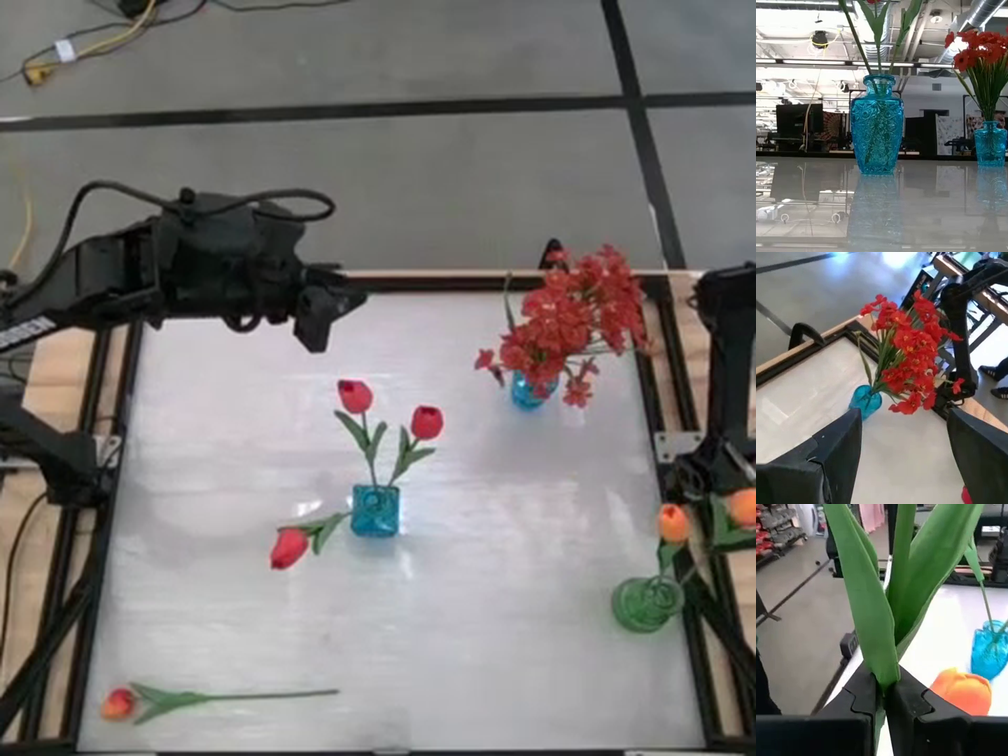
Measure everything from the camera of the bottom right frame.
Q: Depth to the point at (816, 657), please. Round it. Spell it out.
A: one hundred ninety-one centimetres
Q: The point at (816, 657) and the long leaves located at (891, 655): distance? Round it. Spell it out.
A: one hundred ninety-three centimetres
Q: Is it the case that the long leaves located at (891, 655) is closer to the camera than the point at (801, 605)?
A: yes
